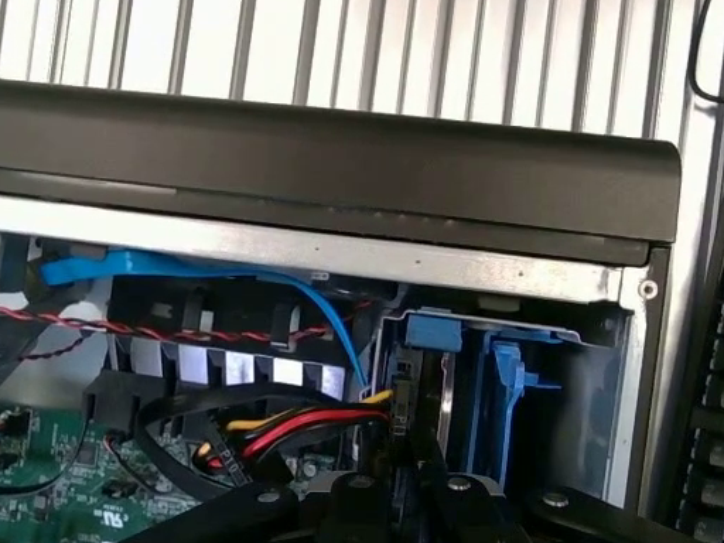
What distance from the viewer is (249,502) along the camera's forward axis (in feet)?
0.322

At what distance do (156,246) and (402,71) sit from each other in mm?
226

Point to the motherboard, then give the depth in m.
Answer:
[14, 495], 0.305 m

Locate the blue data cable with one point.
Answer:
[313,297]

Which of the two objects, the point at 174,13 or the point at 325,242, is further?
the point at 174,13

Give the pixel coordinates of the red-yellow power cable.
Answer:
(314, 417)

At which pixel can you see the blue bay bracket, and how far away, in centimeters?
[505,396], 19.0 centimeters

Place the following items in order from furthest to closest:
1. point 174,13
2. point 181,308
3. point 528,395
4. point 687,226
point 174,13
point 687,226
point 181,308
point 528,395

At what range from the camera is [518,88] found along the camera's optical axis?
333 millimetres

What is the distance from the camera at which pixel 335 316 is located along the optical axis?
8.25 inches

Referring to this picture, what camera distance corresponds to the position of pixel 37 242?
0.199m

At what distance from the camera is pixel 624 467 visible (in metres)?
0.149

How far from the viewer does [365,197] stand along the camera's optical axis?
0.512 feet

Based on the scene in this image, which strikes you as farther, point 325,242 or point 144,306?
point 144,306

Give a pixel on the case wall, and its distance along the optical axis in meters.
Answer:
[327, 156], 0.158 meters

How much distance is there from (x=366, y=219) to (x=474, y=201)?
30 millimetres

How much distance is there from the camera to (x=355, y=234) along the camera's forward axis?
0.518ft

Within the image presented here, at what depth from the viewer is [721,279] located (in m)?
0.293

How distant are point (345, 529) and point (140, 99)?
0.139 metres

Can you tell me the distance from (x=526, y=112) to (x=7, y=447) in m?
0.367

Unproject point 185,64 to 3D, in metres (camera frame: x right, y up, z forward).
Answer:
(-0.111, 0.130, 0.351)

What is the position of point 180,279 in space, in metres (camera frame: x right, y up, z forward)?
(-0.076, -0.003, 0.233)
